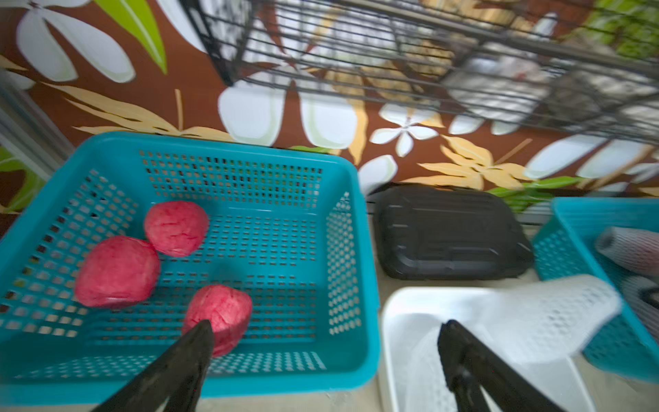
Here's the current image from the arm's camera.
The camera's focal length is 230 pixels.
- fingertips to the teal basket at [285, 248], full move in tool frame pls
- Left: 6.7 cm, then down: 13.4 cm, then forward: 23.1 cm
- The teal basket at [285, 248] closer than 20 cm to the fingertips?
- Nope
